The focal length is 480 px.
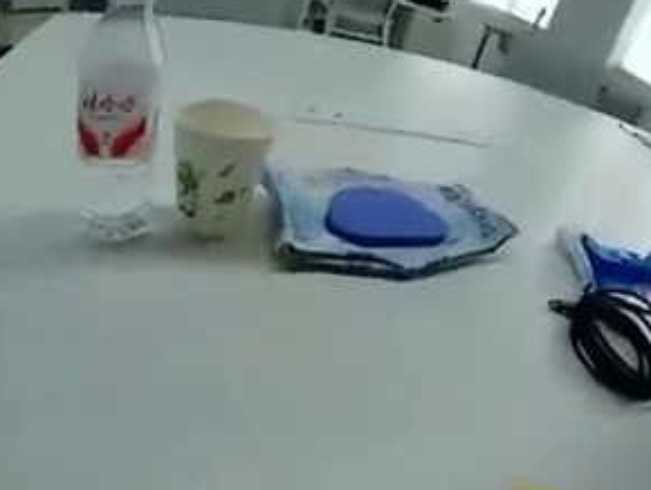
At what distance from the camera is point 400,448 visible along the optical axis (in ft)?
0.73

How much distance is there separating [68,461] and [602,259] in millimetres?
456

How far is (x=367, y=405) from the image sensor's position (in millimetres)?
243

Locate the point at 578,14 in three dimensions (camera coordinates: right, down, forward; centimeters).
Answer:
(163.5, -162.6, 263.1)

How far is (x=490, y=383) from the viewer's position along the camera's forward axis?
27.3 cm

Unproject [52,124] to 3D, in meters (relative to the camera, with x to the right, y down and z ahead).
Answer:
(-0.290, -0.130, 0.430)

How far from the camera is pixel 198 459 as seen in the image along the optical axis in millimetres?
196

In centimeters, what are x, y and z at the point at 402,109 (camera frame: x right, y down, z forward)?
(11.3, -20.9, 70.1)

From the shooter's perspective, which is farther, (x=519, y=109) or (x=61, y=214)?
(x=519, y=109)

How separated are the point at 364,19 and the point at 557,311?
331.6cm

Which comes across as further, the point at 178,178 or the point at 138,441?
the point at 178,178

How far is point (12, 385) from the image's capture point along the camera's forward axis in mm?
198

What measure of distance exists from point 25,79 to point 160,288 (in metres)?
0.47

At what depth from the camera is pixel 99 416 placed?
0.20 m

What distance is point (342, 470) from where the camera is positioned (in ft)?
0.68

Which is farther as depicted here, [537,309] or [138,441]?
[537,309]

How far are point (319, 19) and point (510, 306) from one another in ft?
10.96

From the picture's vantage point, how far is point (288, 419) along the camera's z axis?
22.6 centimetres

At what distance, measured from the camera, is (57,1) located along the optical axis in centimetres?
416.6

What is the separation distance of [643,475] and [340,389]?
0.675ft

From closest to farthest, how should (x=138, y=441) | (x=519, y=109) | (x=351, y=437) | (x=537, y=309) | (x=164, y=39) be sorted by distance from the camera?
(x=138, y=441), (x=351, y=437), (x=537, y=309), (x=164, y=39), (x=519, y=109)

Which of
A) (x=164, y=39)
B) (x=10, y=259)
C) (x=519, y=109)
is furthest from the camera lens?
(x=519, y=109)

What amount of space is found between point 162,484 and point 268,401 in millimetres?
72
